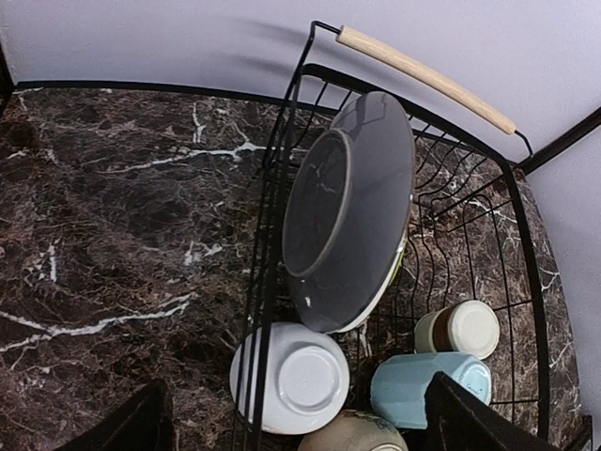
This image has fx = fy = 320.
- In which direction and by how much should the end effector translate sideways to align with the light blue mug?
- 0.100 m right.
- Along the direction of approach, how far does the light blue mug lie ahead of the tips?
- About 0.127 m.
